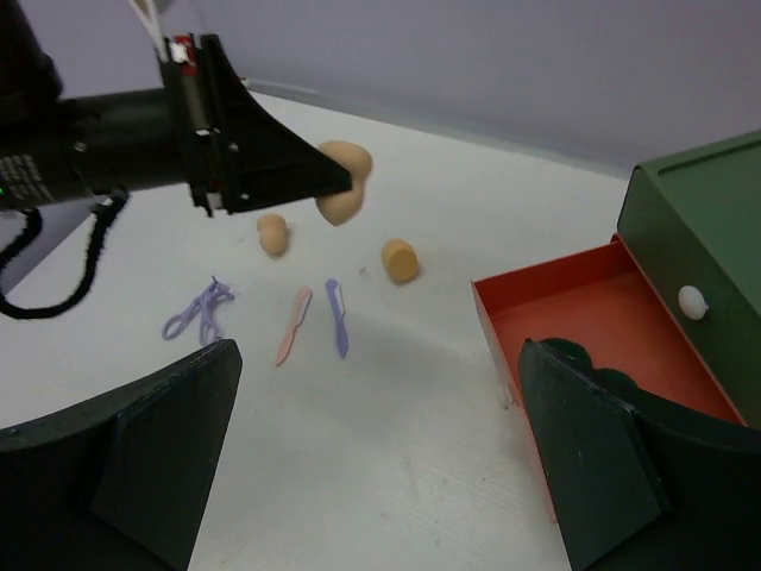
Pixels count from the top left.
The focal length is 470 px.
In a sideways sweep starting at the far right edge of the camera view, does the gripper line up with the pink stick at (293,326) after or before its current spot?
after
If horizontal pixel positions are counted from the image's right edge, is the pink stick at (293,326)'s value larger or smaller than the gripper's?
larger
